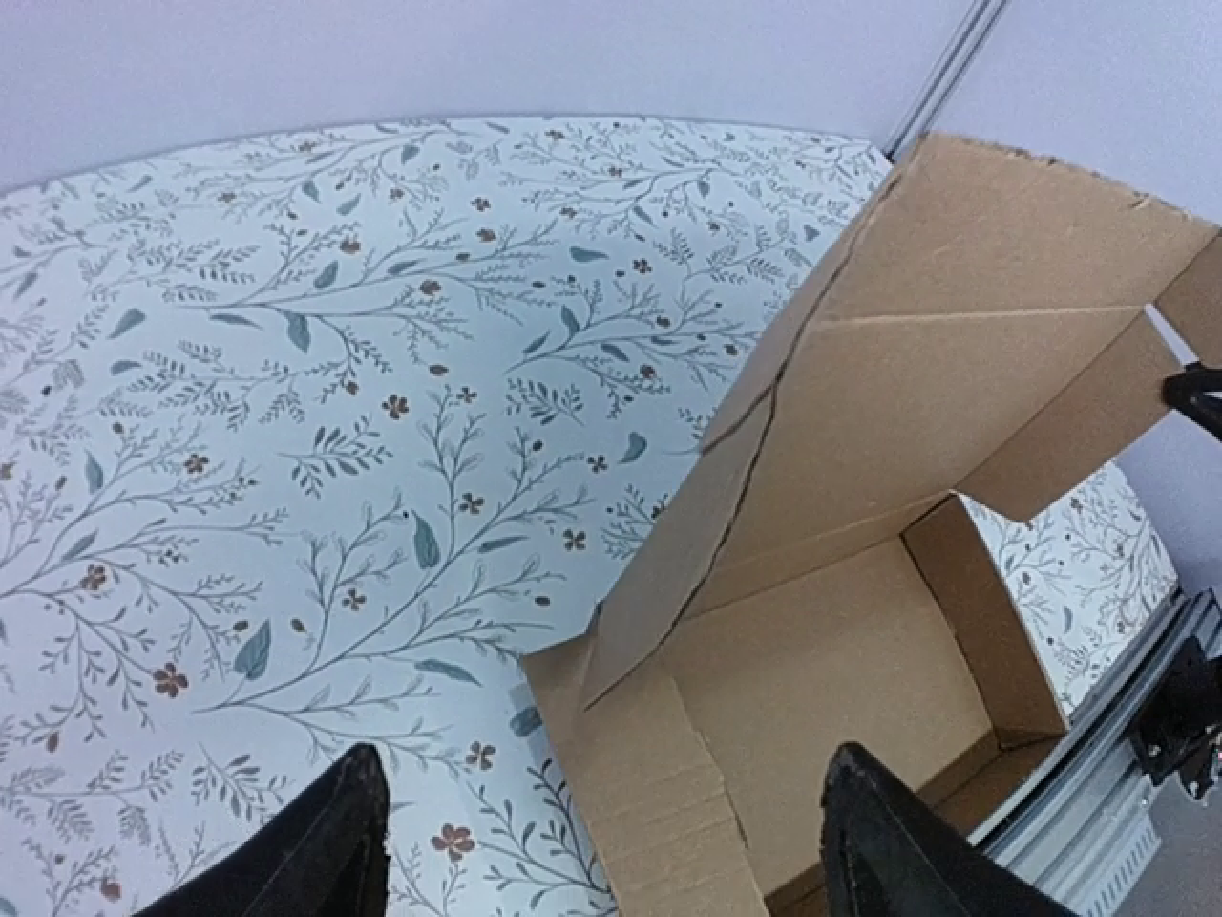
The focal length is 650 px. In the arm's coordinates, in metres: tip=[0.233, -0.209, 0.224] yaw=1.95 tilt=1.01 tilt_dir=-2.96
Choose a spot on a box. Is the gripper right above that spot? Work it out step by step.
Box: at (812, 602)
Where the gripper would land: (465, 794)
Offset right in the picture ~ 0.205 m
Offset up in the picture ~ 0.117 m
Picture right, in the arm's axes = (cos(yaw), sin(yaw)) = (cos(1.95), sin(1.95)) = (-0.370, 0.929)
Picture up, in the arm's axes = (-sin(yaw), cos(yaw)) = (-0.929, -0.370)
Move = offset right * picture right + offset up * picture up = 0.205 * (-0.370, 0.929) + 0.117 * (-0.929, -0.370) = (-0.185, 0.147) m
New position = tip + move = (0.233, -0.209) + (-0.185, 0.147) = (0.048, -0.062) m
Distance to move = sqrt((-0.185)**2 + 0.147**2) = 0.236 m
Lined up (within 0.02 m)? 0.236 >= 0.02, so no
